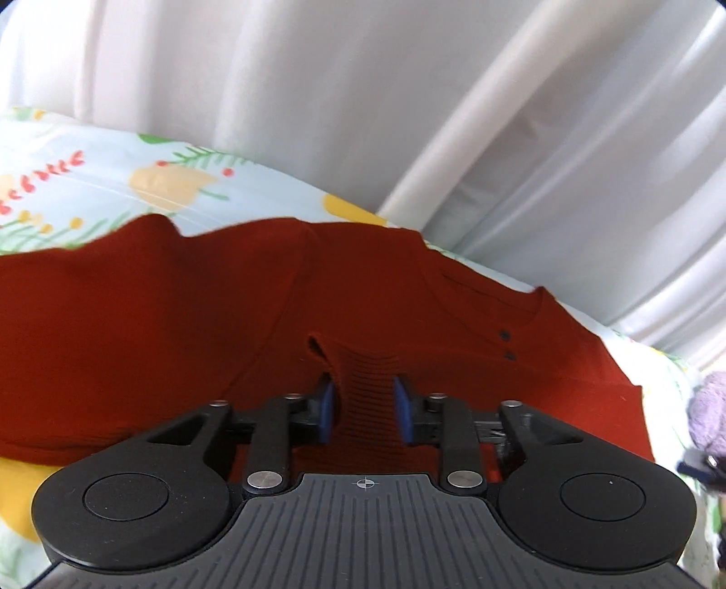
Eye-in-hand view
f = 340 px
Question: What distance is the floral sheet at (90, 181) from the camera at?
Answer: 19.3 cm

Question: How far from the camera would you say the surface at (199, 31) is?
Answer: 20.3 cm

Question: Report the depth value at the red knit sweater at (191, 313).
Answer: 16.8 cm

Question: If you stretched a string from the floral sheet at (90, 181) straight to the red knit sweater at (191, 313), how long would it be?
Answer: 16.4 cm

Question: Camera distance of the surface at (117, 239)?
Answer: 15.2 cm

